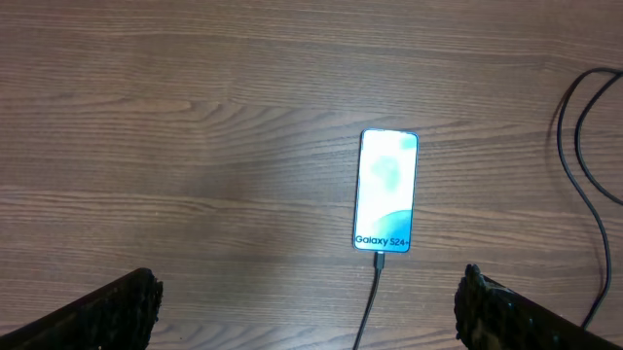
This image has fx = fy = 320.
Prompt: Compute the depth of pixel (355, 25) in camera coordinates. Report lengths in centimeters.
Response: Roughly 42.4 cm.

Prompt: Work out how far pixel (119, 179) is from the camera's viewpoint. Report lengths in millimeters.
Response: 396 mm from the camera.

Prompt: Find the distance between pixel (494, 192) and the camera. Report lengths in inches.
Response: Depth: 17.0 in.

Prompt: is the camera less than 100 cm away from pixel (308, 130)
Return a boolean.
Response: True

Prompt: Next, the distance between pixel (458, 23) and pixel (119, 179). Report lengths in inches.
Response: That's roughly 19.6 in.

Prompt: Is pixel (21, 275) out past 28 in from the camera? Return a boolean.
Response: False

